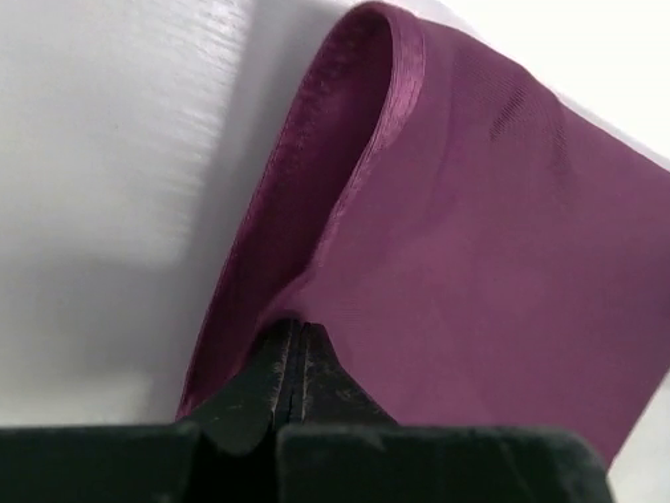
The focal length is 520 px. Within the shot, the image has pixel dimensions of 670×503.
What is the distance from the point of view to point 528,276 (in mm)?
188

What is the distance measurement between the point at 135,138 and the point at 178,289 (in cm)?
4.0

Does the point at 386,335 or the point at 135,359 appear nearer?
the point at 135,359

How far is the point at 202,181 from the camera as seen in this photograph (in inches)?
4.86

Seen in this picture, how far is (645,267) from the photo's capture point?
22.3 centimetres

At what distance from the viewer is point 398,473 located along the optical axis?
31mm

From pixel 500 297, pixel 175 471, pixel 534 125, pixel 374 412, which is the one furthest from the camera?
pixel 500 297

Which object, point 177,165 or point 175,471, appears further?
point 177,165

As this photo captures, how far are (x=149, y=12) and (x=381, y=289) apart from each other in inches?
3.70

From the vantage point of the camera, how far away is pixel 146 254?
0.408ft

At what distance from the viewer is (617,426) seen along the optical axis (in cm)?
27.4

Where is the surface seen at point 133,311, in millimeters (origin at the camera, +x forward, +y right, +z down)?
(129, -51, 15)

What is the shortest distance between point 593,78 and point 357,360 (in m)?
0.118

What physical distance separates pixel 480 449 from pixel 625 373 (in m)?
0.264

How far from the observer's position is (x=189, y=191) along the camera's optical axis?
0.123 metres

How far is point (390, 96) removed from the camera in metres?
0.122

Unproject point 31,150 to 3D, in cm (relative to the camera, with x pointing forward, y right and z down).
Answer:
(10.4, -6.2, -2.0)
